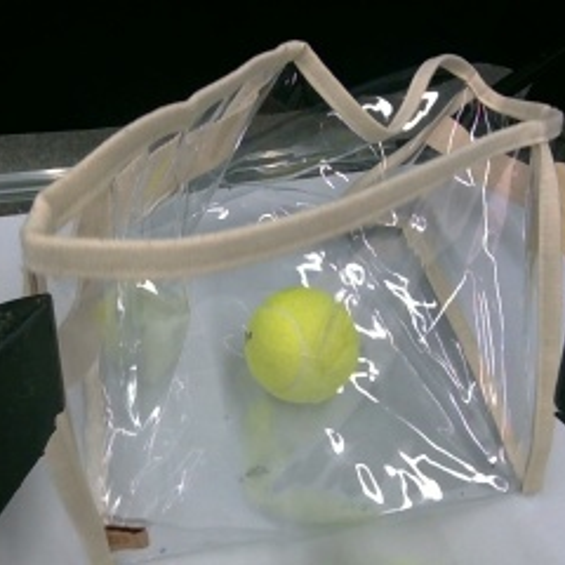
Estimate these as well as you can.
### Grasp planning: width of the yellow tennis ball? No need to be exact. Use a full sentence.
The span of the yellow tennis ball from edge to edge is 6 centimeters.

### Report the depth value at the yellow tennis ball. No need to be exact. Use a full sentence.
The camera is separated from the yellow tennis ball by 27 centimeters.

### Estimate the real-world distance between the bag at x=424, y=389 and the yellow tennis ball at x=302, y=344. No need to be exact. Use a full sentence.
The actual distance between the bag and the yellow tennis ball is close to 11 centimeters.

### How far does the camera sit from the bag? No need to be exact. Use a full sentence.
Along the camera's viewing axis, the bag is 33 centimeters out.

